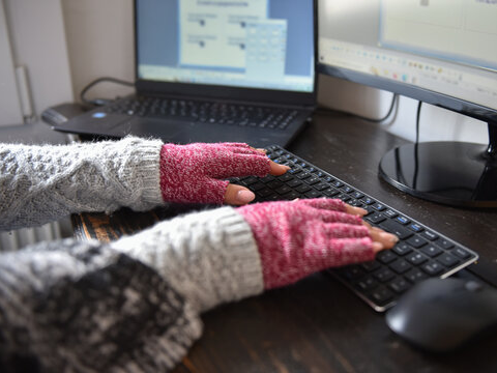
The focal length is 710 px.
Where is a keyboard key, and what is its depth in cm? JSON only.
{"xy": [396, 229], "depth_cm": 69.6}
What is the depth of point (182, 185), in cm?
73.9
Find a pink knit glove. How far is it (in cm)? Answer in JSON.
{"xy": [305, 237], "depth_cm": 63.5}
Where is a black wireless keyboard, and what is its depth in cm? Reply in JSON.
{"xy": [388, 263], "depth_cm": 64.7}
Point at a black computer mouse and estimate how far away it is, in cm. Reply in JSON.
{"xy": [448, 313], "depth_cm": 56.8}
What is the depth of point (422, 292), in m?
0.589
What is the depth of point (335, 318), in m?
0.610
